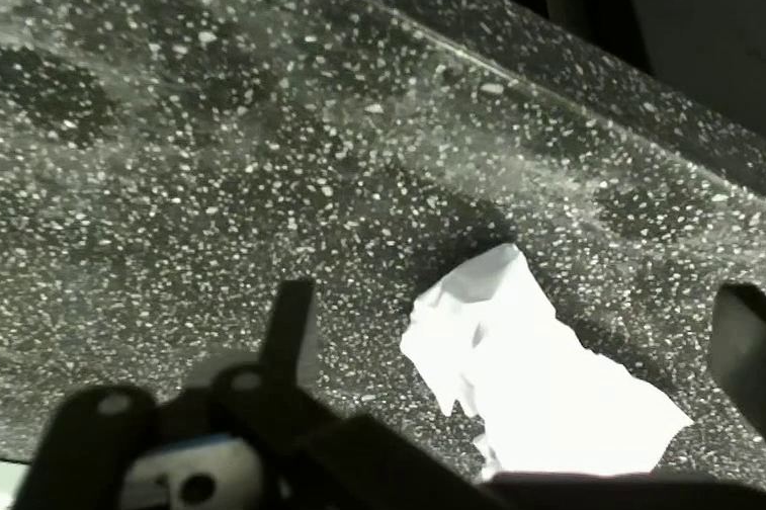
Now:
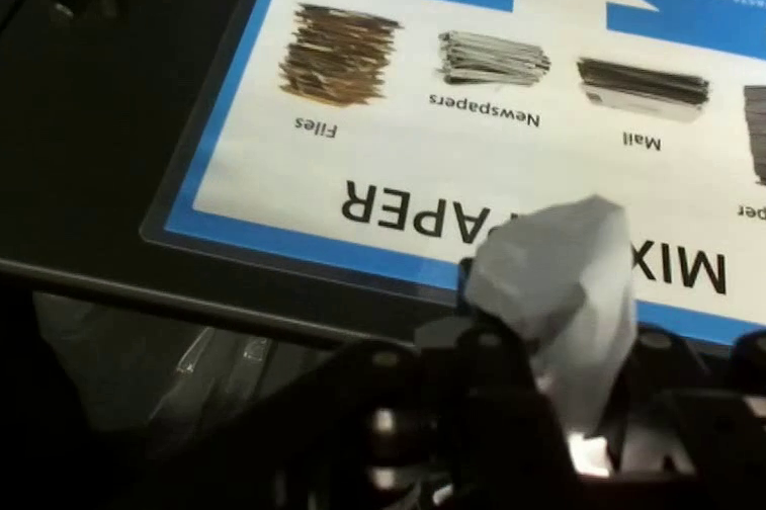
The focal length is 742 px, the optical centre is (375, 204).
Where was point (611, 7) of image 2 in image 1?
out of view
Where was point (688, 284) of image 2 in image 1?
out of view
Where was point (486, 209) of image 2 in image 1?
out of view
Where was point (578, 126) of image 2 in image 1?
out of view
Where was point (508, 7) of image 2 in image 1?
out of view
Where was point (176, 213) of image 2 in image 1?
out of view
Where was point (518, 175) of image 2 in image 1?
out of view
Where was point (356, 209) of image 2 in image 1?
out of view
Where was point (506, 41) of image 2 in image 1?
out of view
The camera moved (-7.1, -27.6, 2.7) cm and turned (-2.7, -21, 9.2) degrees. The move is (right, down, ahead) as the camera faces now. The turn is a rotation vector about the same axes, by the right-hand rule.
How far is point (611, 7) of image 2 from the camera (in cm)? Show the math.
Same point in image 1: out of view, so can't triangulate
Depth by eye ~ 36.1 cm
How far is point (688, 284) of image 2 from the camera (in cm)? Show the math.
Same point in image 1: out of view, so can't triangulate
Depth by eye ~ 27.6 cm
